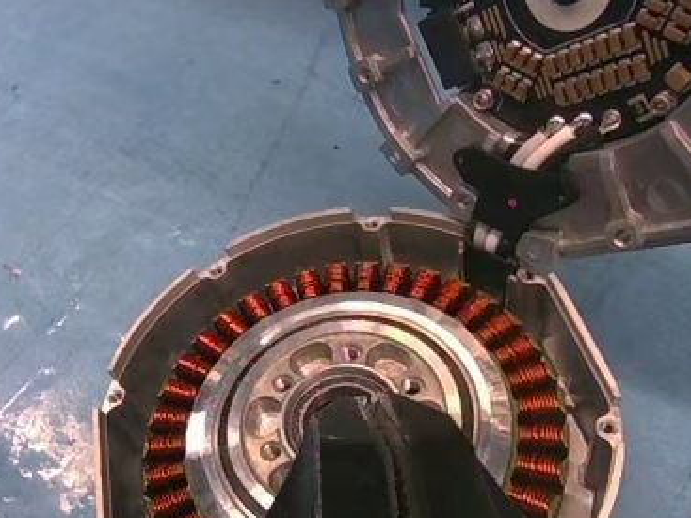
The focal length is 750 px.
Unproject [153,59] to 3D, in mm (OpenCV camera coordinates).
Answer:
(-68, -70, 266)

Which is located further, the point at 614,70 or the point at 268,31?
the point at 268,31

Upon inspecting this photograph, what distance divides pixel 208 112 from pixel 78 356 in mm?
94

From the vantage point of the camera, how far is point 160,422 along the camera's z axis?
147 millimetres

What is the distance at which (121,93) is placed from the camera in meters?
0.257

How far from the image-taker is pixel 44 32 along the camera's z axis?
0.290 meters

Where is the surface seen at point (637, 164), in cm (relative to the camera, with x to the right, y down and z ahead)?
(4.7, -1.5, 12.8)

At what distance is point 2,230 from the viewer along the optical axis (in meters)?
0.224

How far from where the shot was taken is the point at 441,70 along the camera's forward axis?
0.487 ft

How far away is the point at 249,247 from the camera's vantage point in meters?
0.164

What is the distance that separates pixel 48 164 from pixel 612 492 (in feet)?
0.650

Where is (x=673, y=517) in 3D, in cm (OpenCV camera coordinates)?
(6.3, 5.0, 14.5)

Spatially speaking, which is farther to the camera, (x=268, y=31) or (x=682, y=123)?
(x=268, y=31)

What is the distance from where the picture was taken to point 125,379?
14.9 centimetres

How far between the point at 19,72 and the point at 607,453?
0.808 feet

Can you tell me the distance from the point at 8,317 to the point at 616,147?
0.527ft

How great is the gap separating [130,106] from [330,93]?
68 mm

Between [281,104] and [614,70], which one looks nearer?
[614,70]

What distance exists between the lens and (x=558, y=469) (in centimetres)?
12.7

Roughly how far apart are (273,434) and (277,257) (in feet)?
0.144

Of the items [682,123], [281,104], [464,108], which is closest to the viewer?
[682,123]

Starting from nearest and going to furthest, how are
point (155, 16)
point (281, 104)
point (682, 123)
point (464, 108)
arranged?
point (682, 123) < point (464, 108) < point (281, 104) < point (155, 16)

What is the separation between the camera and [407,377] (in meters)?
0.142
